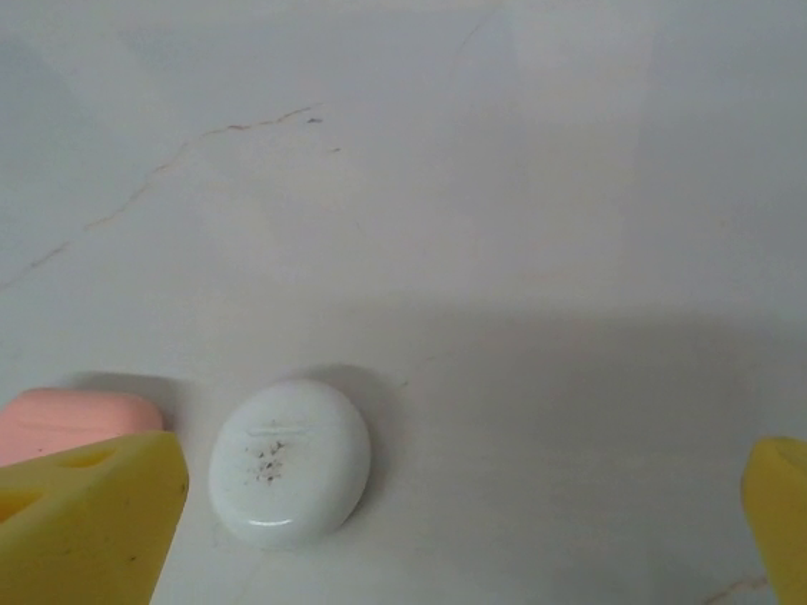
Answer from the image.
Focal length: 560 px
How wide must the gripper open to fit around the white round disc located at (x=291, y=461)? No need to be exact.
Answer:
Approx. 5 centimeters.
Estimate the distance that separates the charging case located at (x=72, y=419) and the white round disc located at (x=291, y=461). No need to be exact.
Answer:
Approx. 8 centimeters.
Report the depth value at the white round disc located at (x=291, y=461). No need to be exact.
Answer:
Approx. 16 centimeters.
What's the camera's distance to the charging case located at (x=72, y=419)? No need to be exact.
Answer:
Approx. 18 centimeters.
